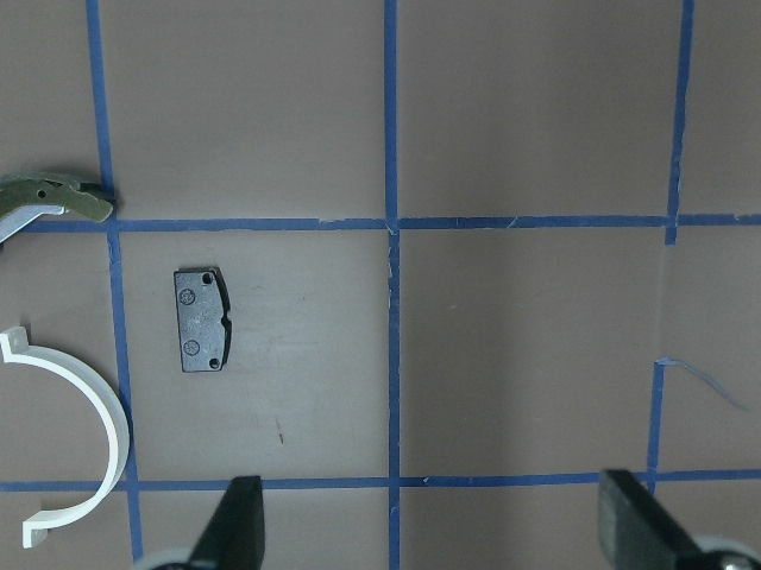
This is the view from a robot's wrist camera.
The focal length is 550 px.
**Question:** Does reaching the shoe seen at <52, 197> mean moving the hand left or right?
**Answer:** Left

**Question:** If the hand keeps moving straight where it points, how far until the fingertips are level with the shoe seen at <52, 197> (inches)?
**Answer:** 11.7 inches

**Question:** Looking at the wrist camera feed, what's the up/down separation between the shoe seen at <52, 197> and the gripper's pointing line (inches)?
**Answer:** Up: 3.8 inches

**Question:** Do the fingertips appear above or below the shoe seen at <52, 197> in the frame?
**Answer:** Below

